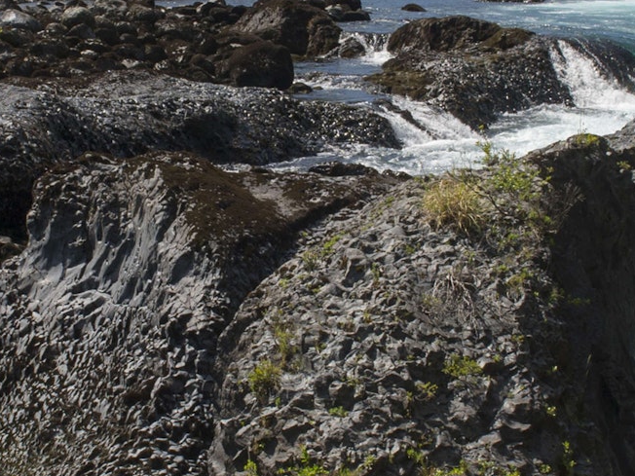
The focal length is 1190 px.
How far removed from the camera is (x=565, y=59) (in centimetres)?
2035

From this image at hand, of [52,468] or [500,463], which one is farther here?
[52,468]

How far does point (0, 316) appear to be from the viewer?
752 centimetres

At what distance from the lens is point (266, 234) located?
6527 mm

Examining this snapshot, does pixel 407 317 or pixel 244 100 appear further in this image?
pixel 244 100

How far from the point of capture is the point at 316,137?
50.4ft

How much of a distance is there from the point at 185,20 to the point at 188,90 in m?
10.3

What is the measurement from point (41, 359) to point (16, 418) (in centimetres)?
37

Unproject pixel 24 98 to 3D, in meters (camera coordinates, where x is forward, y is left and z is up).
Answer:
(11.75, 2.92, 1.39)

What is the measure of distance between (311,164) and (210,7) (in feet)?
44.1

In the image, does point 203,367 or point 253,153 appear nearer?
point 203,367

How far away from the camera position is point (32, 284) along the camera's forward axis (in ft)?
24.5

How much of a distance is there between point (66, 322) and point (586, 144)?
3.13 meters

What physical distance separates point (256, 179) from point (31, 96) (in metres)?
5.16

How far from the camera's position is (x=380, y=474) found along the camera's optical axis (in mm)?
4720

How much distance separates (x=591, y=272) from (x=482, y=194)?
640 millimetres

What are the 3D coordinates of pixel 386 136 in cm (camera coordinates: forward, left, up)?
(1602, -92, 137)

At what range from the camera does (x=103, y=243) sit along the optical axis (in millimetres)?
7213

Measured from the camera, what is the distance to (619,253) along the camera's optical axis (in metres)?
5.95

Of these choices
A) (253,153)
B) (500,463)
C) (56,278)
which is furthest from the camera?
(253,153)

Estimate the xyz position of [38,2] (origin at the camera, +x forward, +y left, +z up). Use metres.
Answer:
(26.97, 6.41, 5.41)

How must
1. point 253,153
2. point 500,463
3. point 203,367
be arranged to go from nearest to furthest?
point 500,463
point 203,367
point 253,153

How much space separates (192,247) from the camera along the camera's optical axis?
21.4ft
